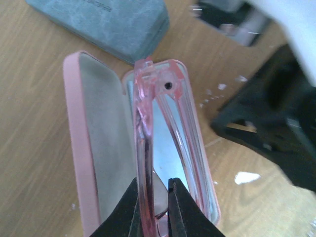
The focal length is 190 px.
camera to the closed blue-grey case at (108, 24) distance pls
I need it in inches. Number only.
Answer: 7.5
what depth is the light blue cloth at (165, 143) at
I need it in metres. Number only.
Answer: 0.199
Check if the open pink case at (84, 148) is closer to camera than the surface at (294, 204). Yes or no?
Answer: Yes.
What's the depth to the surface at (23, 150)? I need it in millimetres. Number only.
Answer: 233
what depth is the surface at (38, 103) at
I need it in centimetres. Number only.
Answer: 23.7
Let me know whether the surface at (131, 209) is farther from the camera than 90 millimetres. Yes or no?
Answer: No.
